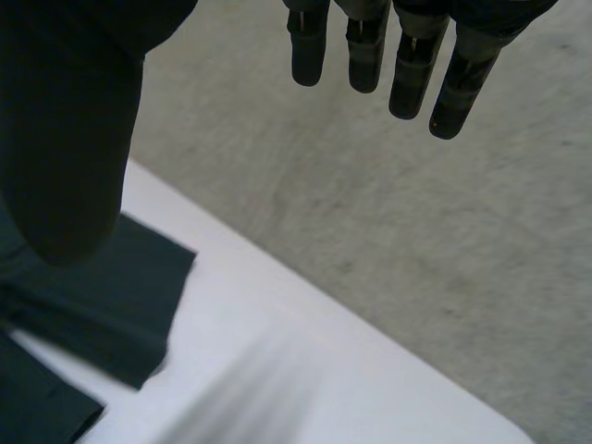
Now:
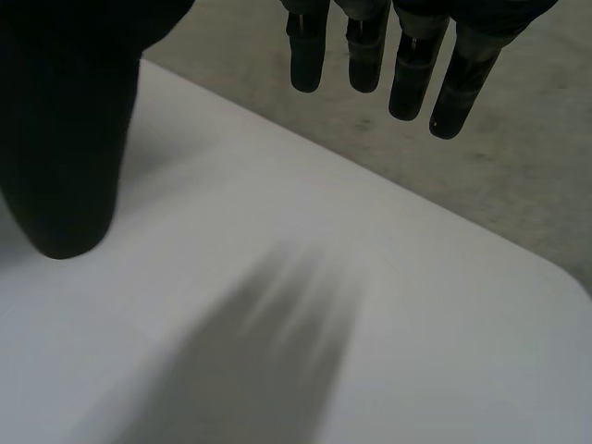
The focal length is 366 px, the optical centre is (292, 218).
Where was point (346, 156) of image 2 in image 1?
[327, 292]
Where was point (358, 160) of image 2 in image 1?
[337, 297]
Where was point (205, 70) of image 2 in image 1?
[209, 196]
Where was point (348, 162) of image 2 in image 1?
[327, 300]
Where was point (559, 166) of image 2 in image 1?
[520, 332]
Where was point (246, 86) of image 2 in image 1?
[243, 216]
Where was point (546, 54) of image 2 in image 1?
[505, 234]
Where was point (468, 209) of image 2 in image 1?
[437, 359]
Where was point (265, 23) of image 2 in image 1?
[267, 168]
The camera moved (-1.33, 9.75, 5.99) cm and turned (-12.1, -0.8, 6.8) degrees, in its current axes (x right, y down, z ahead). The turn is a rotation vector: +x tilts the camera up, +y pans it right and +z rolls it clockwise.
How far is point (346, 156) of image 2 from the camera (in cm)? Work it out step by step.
Match in image 1: (327, 292)
Lens distortion: small
Without the rotation = (327, 292) rotated by (12.1, 0.8, -6.8) degrees = (335, 209)
Shift in y = 209 − 156 = 53 px
Pixels from centre = 209 − 218 = -9 px
Depth = (focal length × move down − pixels from centre × move ahead) / shift = (366 × 9.75 − (-9) × 5.99) / 53 = (3568.5 − (-53.91)) / 53 = 3622.41 / 53 = 68.3 cm
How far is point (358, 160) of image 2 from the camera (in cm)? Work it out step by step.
Match in image 1: (337, 297)
Lens distortion: small
Without the rotation = (337, 297) rotated by (12.1, 0.8, -6.8) degrees = (346, 213)
Shift in y = 213 − 160 = 53 px
Pixels from centre = 213 − 218 = -5 px
Depth = (focal length × move down − pixels from centre × move ahead) / shift = (366 × 9.75 − (-5) × 5.99) / 53 = (3568.5 − (-29.95)) / 53 = 3598.45 / 53 = 67.9 cm
